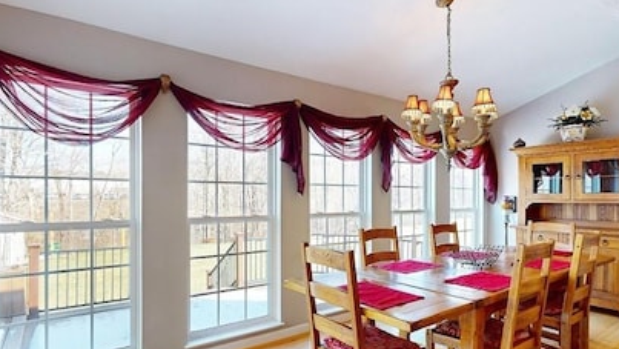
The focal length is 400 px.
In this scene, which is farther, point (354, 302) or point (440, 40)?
point (440, 40)

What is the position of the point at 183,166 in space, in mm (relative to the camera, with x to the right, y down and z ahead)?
(-946, -50, 3058)

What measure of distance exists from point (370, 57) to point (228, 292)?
241cm

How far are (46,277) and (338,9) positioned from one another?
106 inches

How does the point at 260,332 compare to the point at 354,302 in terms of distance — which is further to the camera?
the point at 260,332

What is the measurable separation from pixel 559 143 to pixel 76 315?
16.0 ft

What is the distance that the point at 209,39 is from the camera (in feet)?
10.1

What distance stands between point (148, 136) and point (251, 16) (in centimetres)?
112

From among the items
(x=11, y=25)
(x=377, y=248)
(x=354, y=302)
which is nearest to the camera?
(x=354, y=302)

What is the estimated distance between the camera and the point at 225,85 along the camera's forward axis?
3308 millimetres

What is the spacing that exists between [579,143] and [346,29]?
2.93 meters

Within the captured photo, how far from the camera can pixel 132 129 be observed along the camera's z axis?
292 cm

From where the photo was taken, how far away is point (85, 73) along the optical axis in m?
2.70

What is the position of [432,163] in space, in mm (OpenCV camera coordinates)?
(1506, -120, 4914)

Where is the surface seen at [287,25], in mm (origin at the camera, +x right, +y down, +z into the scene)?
(-157, -1097, 3072)

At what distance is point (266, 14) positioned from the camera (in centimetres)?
292

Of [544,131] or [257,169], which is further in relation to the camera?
[544,131]

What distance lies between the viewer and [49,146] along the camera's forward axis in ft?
8.63

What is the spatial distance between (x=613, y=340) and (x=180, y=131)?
13.3 feet

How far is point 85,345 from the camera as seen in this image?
271 cm

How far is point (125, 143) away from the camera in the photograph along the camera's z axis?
2903 millimetres

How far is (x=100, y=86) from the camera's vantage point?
2.68m

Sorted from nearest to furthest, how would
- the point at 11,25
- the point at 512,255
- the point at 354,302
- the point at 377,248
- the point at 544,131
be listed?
the point at 354,302, the point at 11,25, the point at 512,255, the point at 377,248, the point at 544,131
